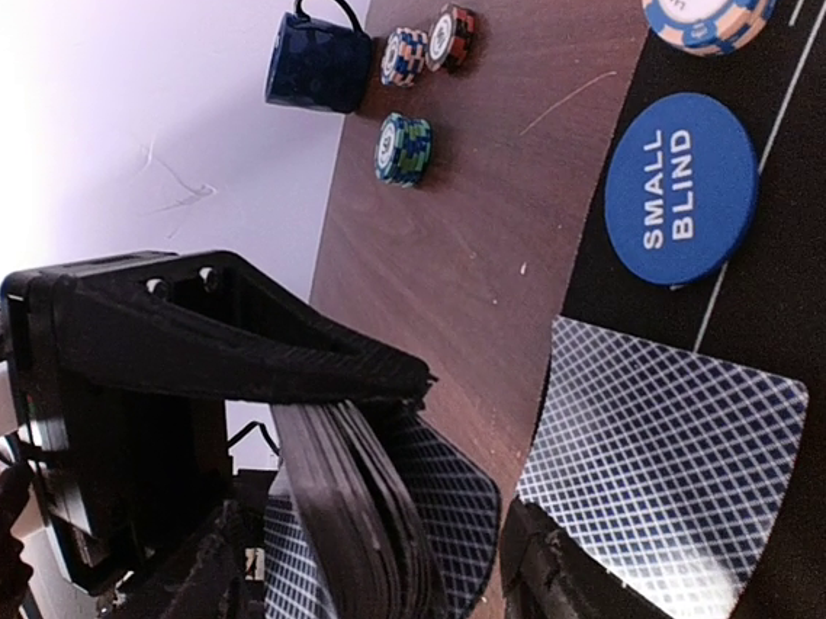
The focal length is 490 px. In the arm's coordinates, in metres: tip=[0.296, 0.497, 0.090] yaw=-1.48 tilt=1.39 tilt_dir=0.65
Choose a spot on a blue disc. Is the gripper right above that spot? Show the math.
Blue disc: pixel (683, 177)
Spot straight below the gripper: (376, 532)
Offset right in the image ≈ 0.054 m
Offset up in the image ≈ 0.068 m
Image right, in the arm's axes = (cos(yaw), sin(yaw)) = (cos(-1.48), sin(-1.48)) = (0.091, -0.996)
Image up, in the arm's axes = (-sin(yaw), cos(yaw)) = (0.996, 0.091)
Move = offset right × image right + offset up × image up = 0.054 × (0.091, -0.996) + 0.068 × (0.996, 0.091) = (0.073, -0.048) m
Target = tip + move = (0.296, 0.497) + (0.073, -0.048) = (0.369, 0.449) m
Length of the move = √(0.073² + (-0.048)²) = 0.087 m
Lined up (within 0.02 m)? 0.087 ≥ 0.02, so no
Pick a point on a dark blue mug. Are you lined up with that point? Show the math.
Dark blue mug: pixel (321, 60)
Spot straight below the gripper: (376, 532)
Offset right in the image ≈ -0.139 m
Offset up in the image ≈ 0.367 m
Image right, in the arm's axes = (cos(yaw), sin(yaw)) = (cos(-1.48), sin(-1.48)) = (0.091, -0.996)
Image up, in the arm's axes = (-sin(yaw), cos(yaw)) = (0.996, 0.091)
Move = offset right × image right + offset up × image up = -0.139 × (0.091, -0.996) + 0.367 × (0.996, 0.091) = (0.353, 0.172) m
Target = tip + move = (0.296, 0.497) + (0.353, 0.172) = (0.649, 0.669) m
Length of the move = √(0.353² + 0.172²) = 0.393 m
Lined up (within 0.02 m)? 0.393 ≥ 0.02, so no
